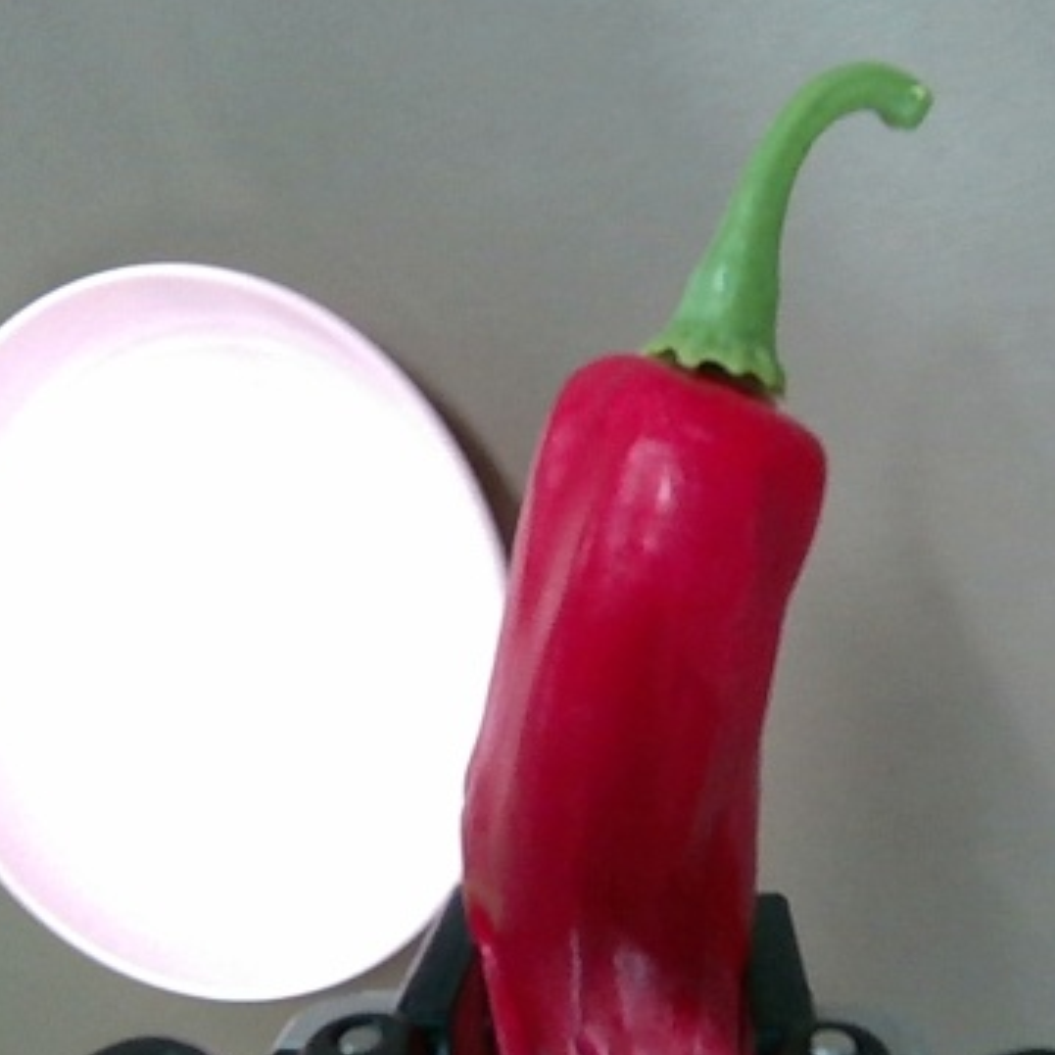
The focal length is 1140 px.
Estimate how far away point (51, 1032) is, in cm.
36.8
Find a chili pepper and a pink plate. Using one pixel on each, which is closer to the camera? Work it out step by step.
Chili pepper: at (671, 495), depth: about 11.5 cm
Pink plate: at (201, 568), depth: about 32.2 cm
Depths: 11.5 < 32.2
Closer to the camera: chili pepper
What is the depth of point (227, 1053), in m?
0.35
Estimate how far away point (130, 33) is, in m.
0.31
